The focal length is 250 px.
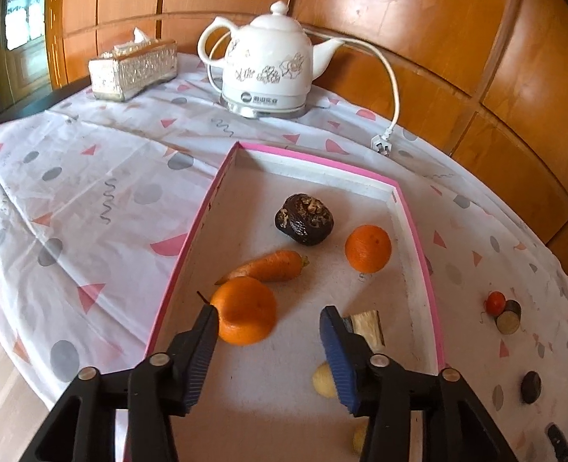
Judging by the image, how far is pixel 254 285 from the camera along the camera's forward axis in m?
0.142

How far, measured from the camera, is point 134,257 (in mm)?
174

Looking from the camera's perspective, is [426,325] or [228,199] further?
[228,199]

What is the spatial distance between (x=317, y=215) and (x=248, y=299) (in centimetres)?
10.0

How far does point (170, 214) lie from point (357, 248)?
0.163 metres

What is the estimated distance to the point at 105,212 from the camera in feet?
0.645

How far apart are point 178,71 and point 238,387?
0.618 meters

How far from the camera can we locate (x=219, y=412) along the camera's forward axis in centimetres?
11.7

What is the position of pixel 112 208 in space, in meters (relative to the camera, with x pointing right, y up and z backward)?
(-0.163, 0.024, -0.202)

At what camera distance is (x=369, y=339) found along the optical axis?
5.45 inches

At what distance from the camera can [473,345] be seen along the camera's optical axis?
0.187 m

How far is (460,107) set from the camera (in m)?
0.346

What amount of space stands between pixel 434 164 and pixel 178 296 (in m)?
0.460

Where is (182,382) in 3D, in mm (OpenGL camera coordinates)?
(-29, -43, -59)

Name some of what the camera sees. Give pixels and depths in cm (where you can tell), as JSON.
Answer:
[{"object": "pink-rimmed tray", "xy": [393, 287], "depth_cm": 20.5}, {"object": "dark wrinkled fruit", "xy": [305, 219], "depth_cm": 20.2}, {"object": "tissue box", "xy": [132, 69], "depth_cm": 34.0}, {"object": "small red fruit", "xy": [495, 301]}, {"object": "white kettle", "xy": [270, 69], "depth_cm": 31.2}, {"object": "orange", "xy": [245, 309], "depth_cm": 13.2}]

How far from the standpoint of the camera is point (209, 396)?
4.82 inches

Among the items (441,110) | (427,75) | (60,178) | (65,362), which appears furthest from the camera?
(441,110)

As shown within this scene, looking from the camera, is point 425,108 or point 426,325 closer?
point 426,325
